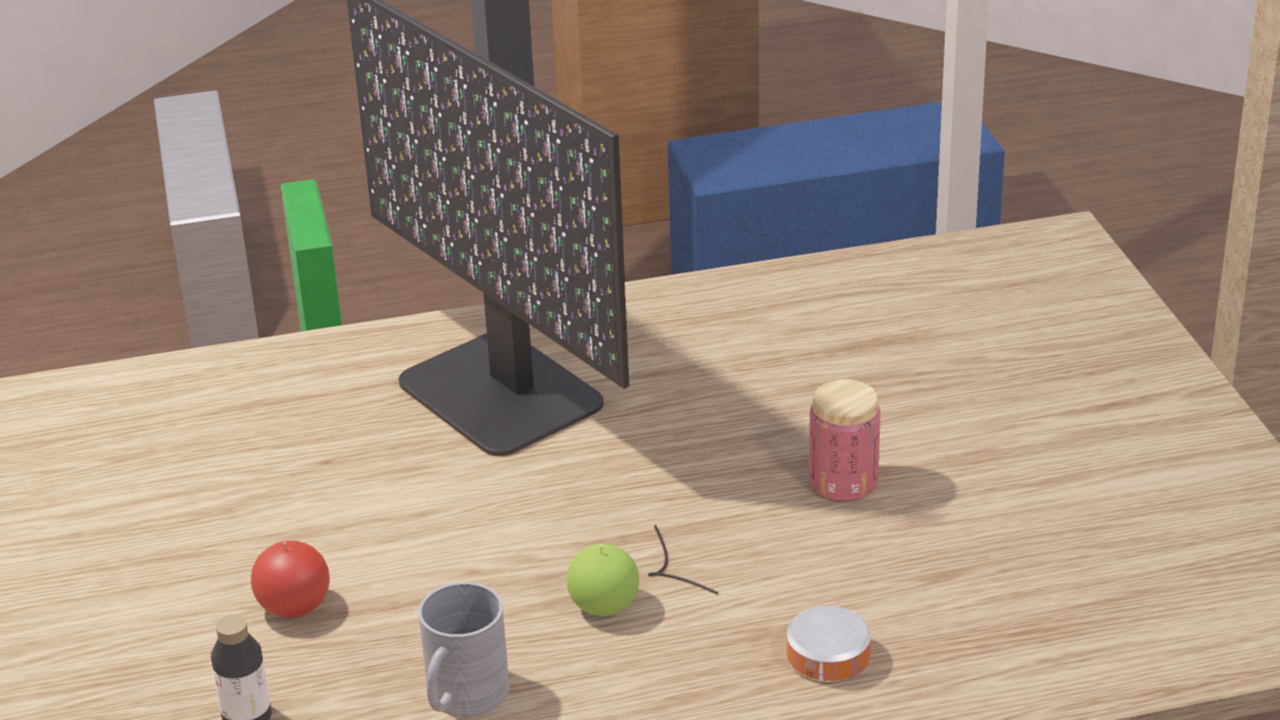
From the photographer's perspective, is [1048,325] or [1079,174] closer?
[1048,325]

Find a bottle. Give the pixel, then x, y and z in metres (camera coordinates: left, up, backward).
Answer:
(239,672), at (0.389, -0.303, -2.203)

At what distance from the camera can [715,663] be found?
2.307m

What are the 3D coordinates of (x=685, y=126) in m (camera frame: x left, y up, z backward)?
(-0.090, 0.463, -4.498)

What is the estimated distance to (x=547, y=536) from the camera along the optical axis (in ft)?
8.169

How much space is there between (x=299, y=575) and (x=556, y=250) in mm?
451

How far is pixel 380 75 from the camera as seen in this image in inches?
104.38

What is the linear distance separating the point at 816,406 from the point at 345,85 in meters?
2.900

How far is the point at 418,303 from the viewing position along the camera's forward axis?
14.354ft

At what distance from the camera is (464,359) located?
2.770m

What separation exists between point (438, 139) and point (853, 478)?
61.1cm

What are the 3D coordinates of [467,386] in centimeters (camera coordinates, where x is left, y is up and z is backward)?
(20.7, -3.2, -272.1)

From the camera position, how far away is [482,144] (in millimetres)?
2521

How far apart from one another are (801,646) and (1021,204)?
8.188 ft

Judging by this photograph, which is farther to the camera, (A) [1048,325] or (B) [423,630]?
(A) [1048,325]

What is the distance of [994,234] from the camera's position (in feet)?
9.824

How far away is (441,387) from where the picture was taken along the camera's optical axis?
107.12 inches

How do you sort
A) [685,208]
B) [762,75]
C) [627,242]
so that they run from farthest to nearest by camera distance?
[762,75] > [627,242] > [685,208]
